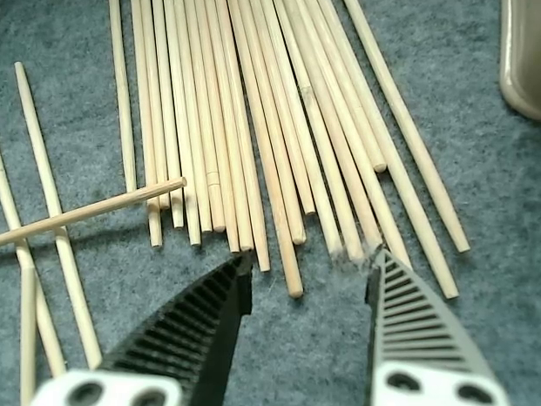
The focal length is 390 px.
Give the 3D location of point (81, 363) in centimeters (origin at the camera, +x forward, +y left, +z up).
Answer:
(17.1, 8.2, -7.0)

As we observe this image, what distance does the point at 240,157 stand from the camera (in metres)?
0.18

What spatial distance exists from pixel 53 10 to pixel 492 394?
280 millimetres

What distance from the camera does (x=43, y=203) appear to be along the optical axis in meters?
0.20

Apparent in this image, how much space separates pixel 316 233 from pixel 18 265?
148mm

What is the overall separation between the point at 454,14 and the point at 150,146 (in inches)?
5.87

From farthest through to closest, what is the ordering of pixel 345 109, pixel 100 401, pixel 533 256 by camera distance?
pixel 345 109
pixel 533 256
pixel 100 401

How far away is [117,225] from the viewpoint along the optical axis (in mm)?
187

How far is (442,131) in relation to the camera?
0.526 feet

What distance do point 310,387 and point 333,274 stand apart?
4.2 cm

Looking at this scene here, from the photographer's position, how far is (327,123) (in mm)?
170

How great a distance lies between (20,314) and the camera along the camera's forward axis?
185 mm

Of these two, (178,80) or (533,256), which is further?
(178,80)

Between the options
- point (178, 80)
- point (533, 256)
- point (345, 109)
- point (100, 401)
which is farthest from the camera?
point (178, 80)

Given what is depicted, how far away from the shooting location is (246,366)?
153 millimetres

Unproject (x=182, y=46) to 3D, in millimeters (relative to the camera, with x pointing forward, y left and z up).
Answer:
(200, 45, 79)

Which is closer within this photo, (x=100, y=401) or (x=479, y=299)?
(x=100, y=401)

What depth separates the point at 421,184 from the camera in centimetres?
15.8

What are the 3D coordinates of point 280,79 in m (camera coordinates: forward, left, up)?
(0.181, -0.005, 0.057)

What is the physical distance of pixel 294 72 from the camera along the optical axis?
18.5 cm

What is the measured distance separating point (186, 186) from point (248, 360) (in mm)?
78

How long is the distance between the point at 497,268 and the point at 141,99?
174 mm

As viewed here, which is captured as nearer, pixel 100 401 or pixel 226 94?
pixel 100 401
